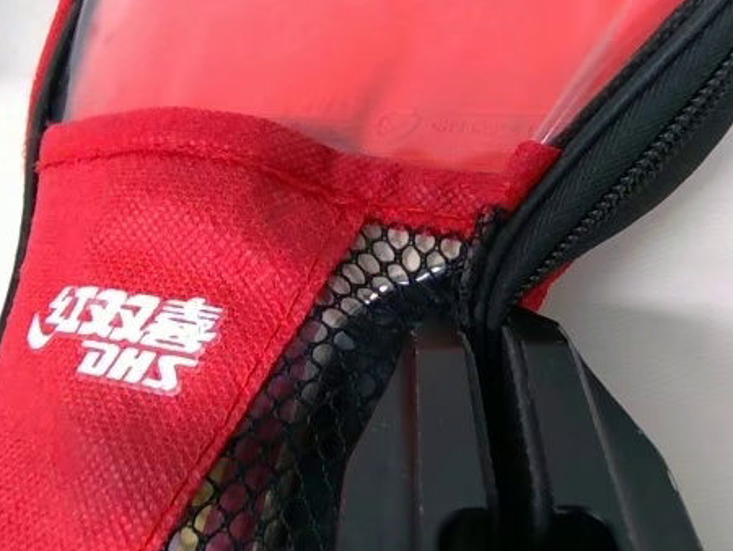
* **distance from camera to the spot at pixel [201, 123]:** 11.2 cm.
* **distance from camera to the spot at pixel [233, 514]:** 9.2 cm.
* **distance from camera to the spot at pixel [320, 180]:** 10.6 cm.
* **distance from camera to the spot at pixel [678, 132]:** 8.0 cm.
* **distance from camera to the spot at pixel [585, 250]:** 8.9 cm.
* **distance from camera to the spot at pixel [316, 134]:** 12.7 cm.
